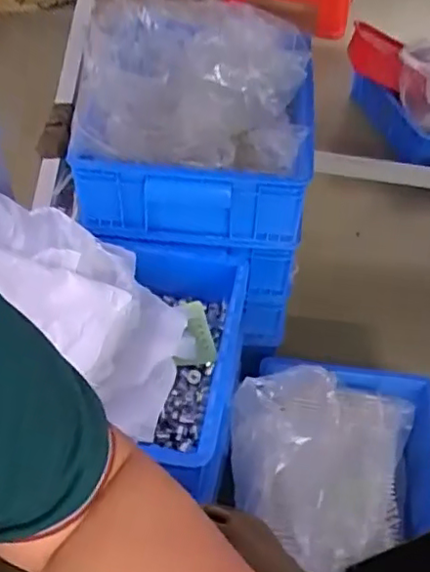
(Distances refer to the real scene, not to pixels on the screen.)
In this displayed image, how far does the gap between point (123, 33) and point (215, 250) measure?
34.8cm

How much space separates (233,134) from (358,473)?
46.8 centimetres

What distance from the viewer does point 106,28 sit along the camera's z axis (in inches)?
34.48

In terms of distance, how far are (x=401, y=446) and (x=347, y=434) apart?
109 mm

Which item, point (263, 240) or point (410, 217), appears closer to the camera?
point (263, 240)

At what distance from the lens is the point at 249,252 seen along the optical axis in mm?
814

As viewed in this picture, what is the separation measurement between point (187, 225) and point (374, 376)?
1.187 feet

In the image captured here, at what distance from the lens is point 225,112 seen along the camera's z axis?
0.837 meters

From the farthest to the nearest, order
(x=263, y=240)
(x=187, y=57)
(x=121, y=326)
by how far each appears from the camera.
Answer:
(x=187, y=57) → (x=263, y=240) → (x=121, y=326)

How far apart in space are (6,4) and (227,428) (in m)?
1.461

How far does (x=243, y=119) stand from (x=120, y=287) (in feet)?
1.014

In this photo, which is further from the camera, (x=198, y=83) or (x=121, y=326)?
(x=198, y=83)

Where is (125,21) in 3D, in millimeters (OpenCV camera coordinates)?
(-128, -378, 907)

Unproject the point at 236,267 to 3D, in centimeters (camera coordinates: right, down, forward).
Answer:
(2.6, -2.2, 76.9)

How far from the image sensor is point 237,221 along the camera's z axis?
78.0cm

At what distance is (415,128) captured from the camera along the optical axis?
1.435 m

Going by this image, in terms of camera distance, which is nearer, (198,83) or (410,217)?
(198,83)

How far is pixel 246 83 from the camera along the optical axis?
0.864 meters

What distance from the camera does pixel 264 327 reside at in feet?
3.074

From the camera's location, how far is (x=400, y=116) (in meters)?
1.445

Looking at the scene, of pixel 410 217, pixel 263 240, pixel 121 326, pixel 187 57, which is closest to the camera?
pixel 121 326

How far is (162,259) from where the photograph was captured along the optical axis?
79.5 cm

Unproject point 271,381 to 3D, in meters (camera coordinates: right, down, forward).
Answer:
(0.064, 0.108, 0.691)
